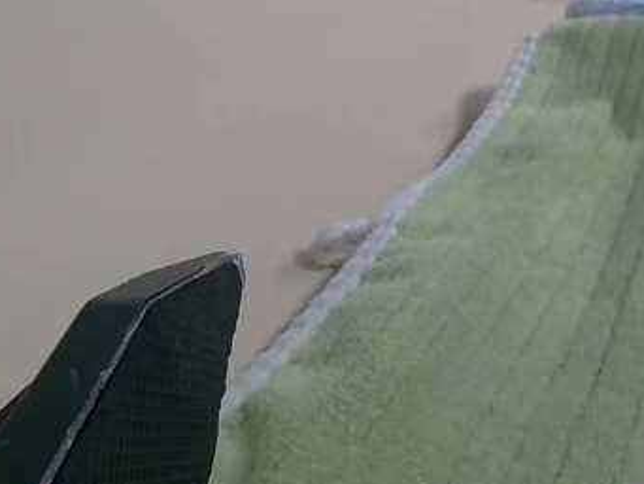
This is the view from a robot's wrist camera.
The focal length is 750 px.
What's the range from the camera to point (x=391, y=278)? approximately 23.3 centimetres
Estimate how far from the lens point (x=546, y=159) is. approximately 30.8 centimetres
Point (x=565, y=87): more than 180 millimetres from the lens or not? yes
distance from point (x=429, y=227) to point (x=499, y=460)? approximately 10.2 centimetres
